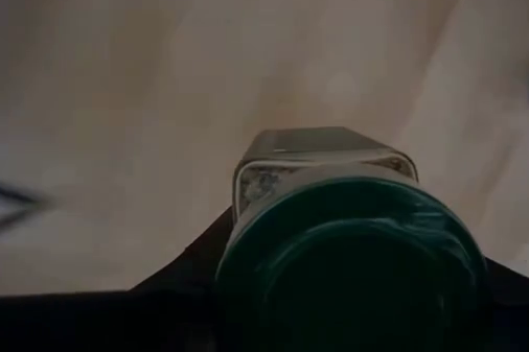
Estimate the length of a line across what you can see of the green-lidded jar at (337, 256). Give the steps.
Physical span ≈ 4.7 cm
Opposite edges: (224, 256), (482, 256)
Span in pixels = 482 - 224 = 258 px
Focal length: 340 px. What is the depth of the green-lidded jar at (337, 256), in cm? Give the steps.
Distance = focal length × physical span / span in pixels = 340 × 4.7 / 258 = 6.2 cm
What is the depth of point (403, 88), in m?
0.230
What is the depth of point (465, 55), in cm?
22.8
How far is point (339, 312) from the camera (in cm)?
6.0
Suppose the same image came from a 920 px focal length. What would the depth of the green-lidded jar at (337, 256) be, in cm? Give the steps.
Distance = focal length × physical span / span in pixels = 920 × 4.7 / 258 = 16.8 cm
